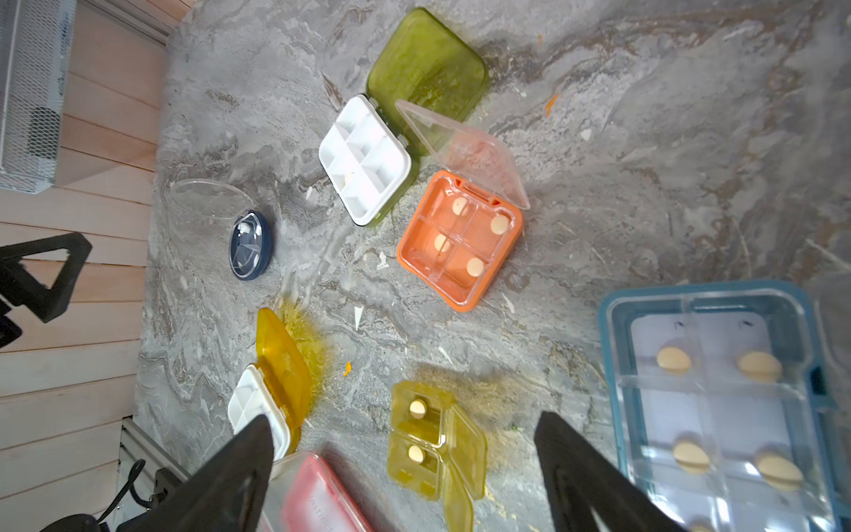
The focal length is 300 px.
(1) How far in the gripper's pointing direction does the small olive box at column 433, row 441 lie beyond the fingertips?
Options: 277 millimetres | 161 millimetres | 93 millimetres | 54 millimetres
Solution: 54 millimetres
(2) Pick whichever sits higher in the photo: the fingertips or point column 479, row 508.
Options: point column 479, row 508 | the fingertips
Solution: the fingertips
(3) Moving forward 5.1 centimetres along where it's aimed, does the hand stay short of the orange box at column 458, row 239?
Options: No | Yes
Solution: Yes
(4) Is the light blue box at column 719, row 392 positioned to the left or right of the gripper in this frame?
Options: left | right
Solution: right
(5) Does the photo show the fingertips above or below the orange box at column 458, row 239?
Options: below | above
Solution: below
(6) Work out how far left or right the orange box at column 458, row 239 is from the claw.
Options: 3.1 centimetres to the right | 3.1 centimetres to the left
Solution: 3.1 centimetres to the right
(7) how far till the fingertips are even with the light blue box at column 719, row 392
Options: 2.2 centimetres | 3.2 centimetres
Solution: 3.2 centimetres
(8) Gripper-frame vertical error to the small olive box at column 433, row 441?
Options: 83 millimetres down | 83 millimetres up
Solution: 83 millimetres down
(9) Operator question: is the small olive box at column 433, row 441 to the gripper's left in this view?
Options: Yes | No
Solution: No
